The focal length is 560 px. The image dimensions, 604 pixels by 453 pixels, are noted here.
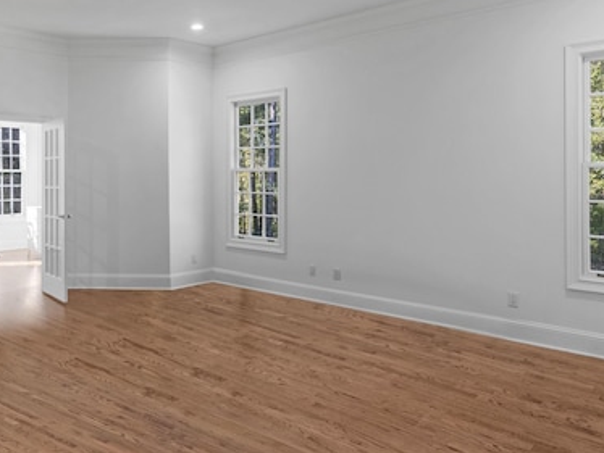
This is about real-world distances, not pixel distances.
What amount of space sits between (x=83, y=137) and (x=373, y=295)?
375 centimetres

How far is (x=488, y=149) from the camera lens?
4.95 meters

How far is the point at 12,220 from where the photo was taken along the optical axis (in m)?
9.82

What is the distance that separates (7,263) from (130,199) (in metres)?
3.44

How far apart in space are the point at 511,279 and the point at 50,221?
16.0 ft

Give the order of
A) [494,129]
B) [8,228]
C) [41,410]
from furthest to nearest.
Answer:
[8,228]
[494,129]
[41,410]

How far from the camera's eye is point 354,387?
149 inches

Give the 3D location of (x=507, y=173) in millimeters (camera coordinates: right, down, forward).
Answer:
(1708, -461, 4869)

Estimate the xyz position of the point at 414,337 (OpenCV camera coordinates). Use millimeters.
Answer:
(923, 918, 4928)

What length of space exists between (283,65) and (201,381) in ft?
12.5

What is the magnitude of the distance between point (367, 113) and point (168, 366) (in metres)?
3.14

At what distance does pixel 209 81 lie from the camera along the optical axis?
6.92 meters

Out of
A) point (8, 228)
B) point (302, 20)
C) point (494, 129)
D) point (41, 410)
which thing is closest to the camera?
point (41, 410)

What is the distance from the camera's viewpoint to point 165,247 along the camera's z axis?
6.53 meters

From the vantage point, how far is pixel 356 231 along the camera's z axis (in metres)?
5.85

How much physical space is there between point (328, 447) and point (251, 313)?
270 centimetres

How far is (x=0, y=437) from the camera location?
2.90m

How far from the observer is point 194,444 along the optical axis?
2.95m

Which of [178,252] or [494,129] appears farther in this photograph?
[178,252]

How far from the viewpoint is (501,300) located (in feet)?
16.3

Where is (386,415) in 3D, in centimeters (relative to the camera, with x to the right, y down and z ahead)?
(47, 107, 340)

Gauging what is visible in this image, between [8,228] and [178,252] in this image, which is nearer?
[178,252]

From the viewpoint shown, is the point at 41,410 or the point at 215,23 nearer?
the point at 41,410
